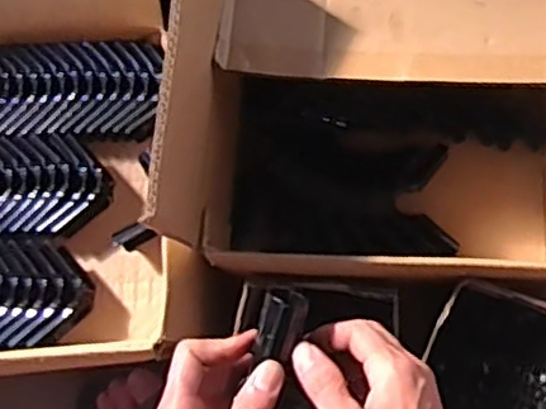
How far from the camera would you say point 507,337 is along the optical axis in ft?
2.241

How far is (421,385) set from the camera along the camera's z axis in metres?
0.444

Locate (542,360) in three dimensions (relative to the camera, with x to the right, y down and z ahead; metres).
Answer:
(0.247, 0.143, 0.672)

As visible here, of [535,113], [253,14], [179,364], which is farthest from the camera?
[535,113]

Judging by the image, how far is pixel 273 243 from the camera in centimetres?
71.4

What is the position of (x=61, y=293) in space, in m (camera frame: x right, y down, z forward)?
(-0.173, 0.072, 0.655)

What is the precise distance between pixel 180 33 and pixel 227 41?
10.7 cm

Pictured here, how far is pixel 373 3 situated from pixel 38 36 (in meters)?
0.301

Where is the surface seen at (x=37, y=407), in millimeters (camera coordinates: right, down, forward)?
(-215, 185, 744)

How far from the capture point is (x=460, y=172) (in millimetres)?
715

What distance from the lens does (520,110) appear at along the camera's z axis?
700mm

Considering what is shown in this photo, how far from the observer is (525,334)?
679 millimetres

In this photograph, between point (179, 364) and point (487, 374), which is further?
point (487, 374)

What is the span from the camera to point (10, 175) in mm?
681

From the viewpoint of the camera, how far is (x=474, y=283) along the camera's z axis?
619mm

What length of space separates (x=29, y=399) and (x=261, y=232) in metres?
0.265

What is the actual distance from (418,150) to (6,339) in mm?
394

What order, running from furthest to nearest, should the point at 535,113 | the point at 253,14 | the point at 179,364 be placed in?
the point at 535,113 > the point at 253,14 > the point at 179,364

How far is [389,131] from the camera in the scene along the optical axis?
70.8 centimetres

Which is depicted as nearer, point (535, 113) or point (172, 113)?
point (172, 113)

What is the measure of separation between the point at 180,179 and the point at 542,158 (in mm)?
370

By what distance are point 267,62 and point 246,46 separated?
0.080 ft
